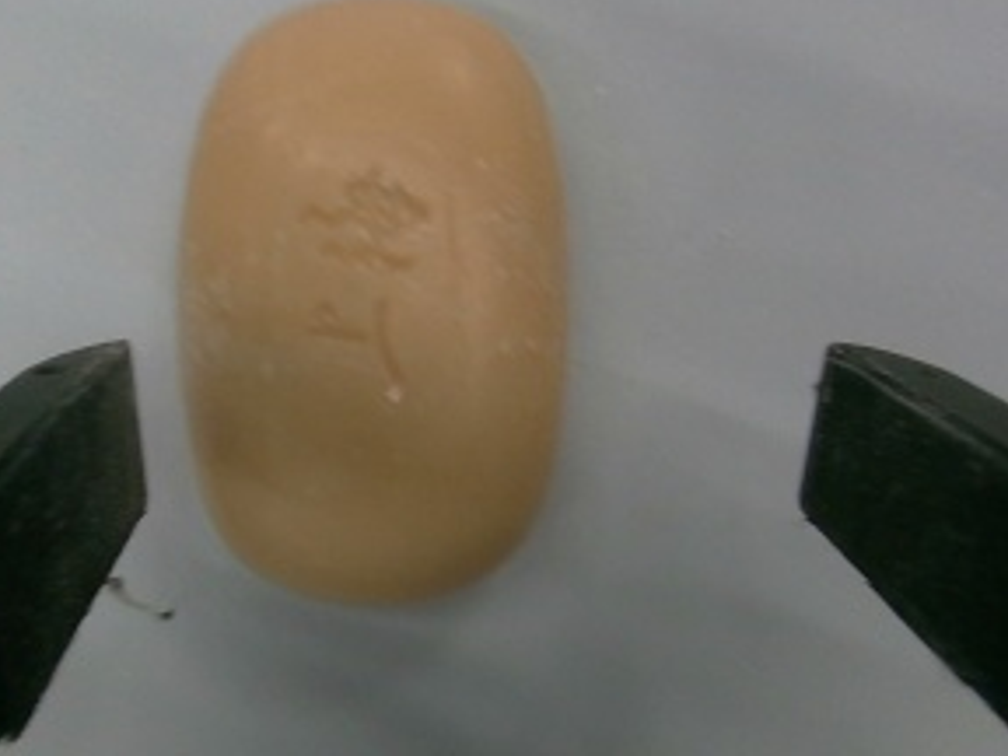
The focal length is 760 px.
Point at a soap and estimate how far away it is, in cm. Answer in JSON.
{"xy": [372, 288], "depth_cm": 10.4}
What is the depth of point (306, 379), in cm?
10.5
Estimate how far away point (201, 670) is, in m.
0.129
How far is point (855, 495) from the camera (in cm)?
8.1
